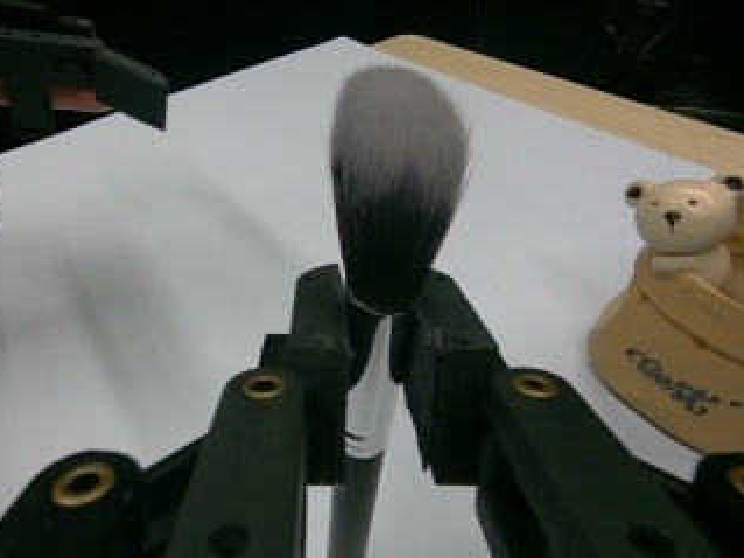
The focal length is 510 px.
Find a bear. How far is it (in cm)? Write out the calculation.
Location: (684, 208)
Opposite edges: (688, 180), (688, 271)
Apparent size = 271 - 180 = 91 px
Real size ~ 3.0 cm
Depth = focal length * real size / apparent size = 510 * 3.0 / 91 = 16.8 cm
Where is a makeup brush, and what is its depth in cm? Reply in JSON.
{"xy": [399, 143], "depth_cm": 6.6}
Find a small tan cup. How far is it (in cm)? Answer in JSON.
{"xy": [705, 353], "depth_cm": 17.0}
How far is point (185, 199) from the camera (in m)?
0.386
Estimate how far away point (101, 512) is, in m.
0.050
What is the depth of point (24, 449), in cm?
23.9
